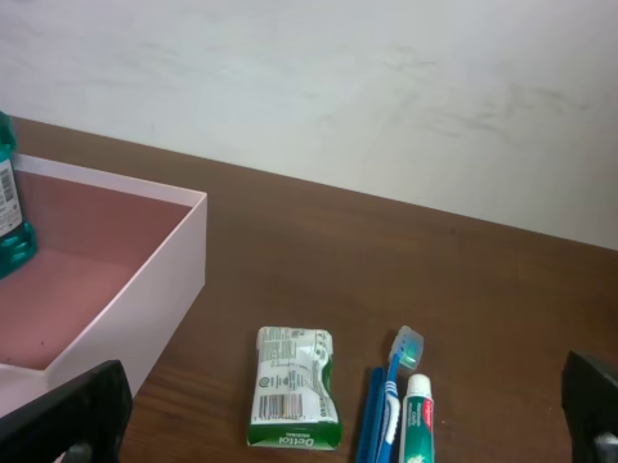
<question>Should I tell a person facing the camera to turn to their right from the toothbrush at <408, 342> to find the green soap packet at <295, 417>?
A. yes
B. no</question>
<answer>A.</answer>
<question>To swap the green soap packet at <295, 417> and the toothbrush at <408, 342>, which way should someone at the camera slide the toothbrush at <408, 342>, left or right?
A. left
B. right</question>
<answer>A.</answer>
